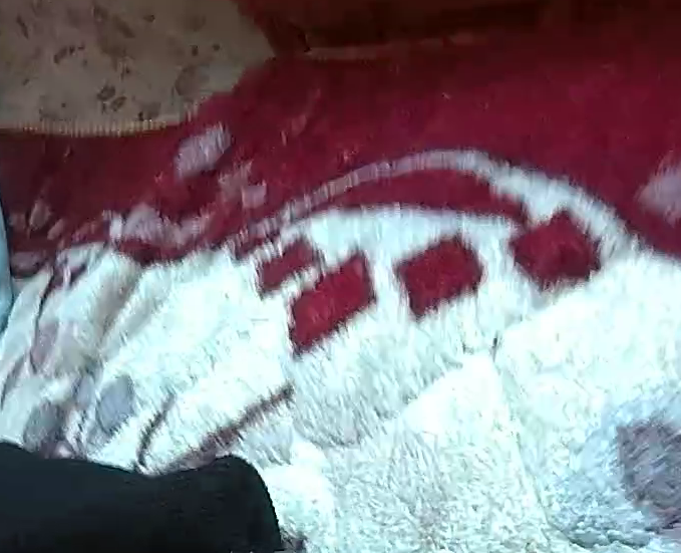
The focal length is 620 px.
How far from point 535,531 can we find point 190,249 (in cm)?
18.6

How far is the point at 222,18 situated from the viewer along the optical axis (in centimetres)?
46.1

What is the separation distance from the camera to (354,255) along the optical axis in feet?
0.594

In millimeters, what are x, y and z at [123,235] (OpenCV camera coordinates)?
(-99, -22, 276)

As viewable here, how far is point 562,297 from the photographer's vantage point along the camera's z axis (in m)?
0.134

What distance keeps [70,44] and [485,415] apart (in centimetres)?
62.0

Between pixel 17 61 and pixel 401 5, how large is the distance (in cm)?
57.5

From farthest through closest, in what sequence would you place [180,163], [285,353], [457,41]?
[180,163] > [457,41] > [285,353]

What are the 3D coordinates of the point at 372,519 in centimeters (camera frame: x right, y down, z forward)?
(0.8, 5.2, 12.6)

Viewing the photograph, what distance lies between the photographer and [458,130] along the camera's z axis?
195 millimetres

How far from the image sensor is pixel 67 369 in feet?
0.829

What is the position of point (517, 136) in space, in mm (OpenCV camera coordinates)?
(53, -43, 177)

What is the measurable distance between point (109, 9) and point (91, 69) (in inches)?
2.75

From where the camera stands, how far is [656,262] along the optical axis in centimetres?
12.5

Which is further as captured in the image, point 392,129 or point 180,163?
point 180,163

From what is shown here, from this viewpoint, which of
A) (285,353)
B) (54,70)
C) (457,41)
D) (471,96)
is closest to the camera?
(285,353)

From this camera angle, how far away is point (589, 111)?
167 mm

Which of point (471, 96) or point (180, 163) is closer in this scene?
point (471, 96)

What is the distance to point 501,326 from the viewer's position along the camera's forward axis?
0.138 m

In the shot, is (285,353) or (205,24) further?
(205,24)

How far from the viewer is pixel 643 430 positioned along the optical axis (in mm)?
104

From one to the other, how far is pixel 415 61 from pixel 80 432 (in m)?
0.207

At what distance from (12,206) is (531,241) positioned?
0.468m
